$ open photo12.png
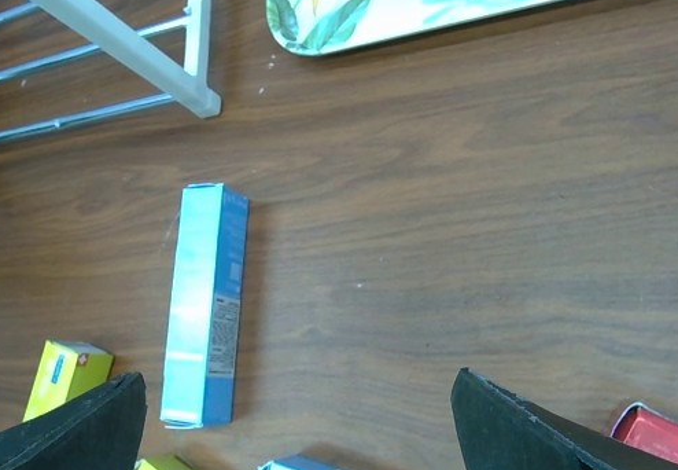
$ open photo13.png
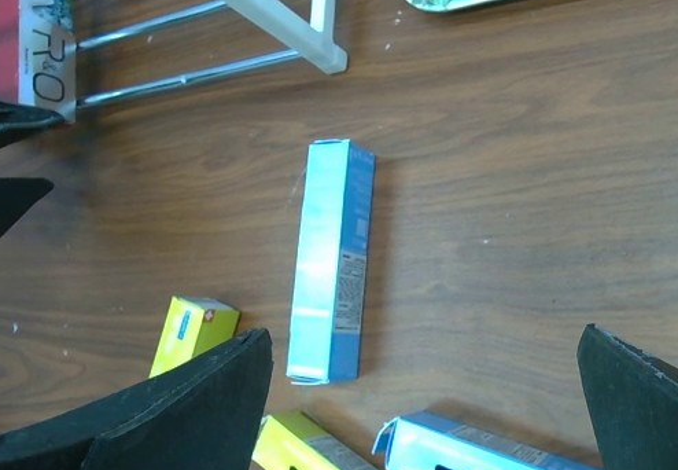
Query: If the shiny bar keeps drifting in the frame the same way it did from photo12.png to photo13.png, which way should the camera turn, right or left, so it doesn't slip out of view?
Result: right
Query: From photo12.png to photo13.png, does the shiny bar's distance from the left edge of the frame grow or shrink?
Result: grow
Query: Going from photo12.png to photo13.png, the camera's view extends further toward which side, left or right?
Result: left
